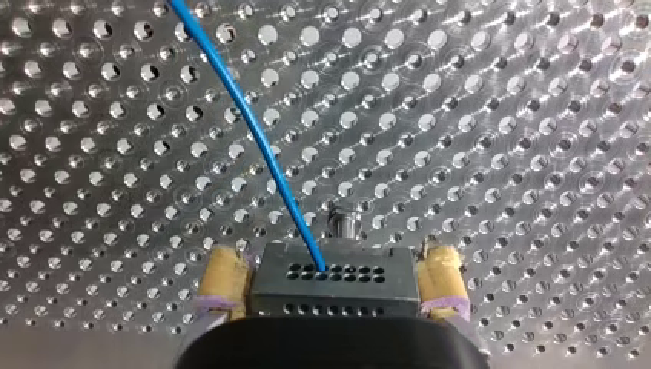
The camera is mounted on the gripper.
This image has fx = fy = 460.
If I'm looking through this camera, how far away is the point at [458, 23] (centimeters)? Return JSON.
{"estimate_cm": 21.2}

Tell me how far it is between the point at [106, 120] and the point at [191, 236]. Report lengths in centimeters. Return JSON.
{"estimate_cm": 7.8}

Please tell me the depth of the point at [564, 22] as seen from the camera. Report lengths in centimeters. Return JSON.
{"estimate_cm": 21.0}

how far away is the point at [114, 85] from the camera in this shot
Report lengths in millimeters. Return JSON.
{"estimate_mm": 234}

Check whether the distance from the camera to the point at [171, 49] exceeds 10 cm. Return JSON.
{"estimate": true}

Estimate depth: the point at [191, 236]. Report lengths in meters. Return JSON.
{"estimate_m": 0.273}

